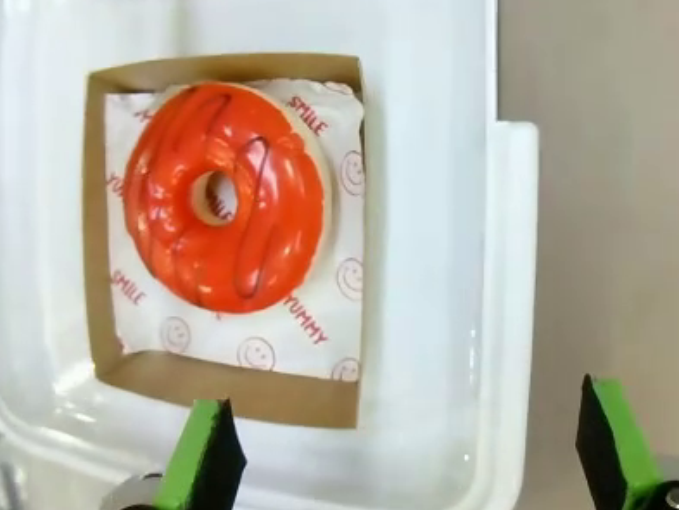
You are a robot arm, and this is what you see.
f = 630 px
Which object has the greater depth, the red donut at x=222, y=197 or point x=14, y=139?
point x=14, y=139
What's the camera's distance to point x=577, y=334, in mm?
239
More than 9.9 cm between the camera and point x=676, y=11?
yes
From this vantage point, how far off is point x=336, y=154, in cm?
24.2
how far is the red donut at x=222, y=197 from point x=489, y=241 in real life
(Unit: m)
0.109
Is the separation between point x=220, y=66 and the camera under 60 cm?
yes
